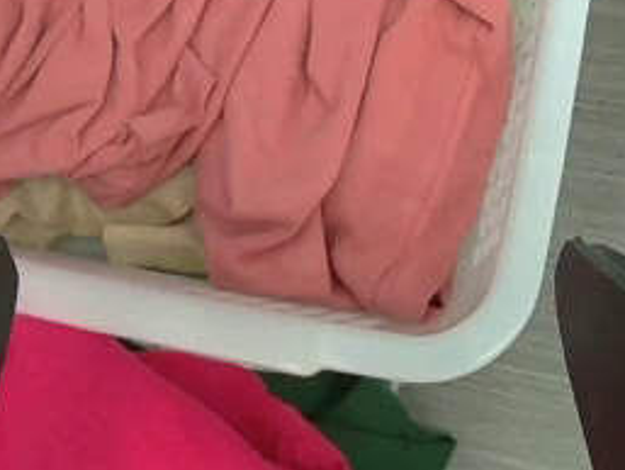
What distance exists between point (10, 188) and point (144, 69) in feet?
0.236

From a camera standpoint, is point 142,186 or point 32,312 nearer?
point 32,312

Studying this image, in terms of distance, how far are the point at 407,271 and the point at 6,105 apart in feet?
0.547

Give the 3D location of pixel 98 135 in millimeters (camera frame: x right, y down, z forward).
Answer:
(-84, -39, 370)

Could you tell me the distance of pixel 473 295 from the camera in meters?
0.305

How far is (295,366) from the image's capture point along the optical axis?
11.73 inches

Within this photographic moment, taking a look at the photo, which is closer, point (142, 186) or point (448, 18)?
point (448, 18)

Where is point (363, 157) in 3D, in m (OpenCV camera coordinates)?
(0.019, -0.029, 0.352)

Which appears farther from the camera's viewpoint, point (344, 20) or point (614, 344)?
point (344, 20)

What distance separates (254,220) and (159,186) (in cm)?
5.6

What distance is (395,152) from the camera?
1.150 ft

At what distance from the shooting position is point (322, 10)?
14.27 inches

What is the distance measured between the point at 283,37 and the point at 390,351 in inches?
5.49

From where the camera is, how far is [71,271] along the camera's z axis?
1.063ft

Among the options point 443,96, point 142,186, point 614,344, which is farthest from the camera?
point 142,186

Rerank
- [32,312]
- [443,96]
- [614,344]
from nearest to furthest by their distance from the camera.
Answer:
[614,344]
[32,312]
[443,96]

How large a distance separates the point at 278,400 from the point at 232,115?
0.110 m

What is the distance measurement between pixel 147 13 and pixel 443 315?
166mm

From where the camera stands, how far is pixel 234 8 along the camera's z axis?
0.375m

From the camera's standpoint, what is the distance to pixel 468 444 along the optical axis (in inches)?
15.26

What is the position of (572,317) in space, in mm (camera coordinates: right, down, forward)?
(39, 12, 145)

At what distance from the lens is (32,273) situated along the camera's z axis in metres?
0.323

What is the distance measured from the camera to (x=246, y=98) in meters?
0.366
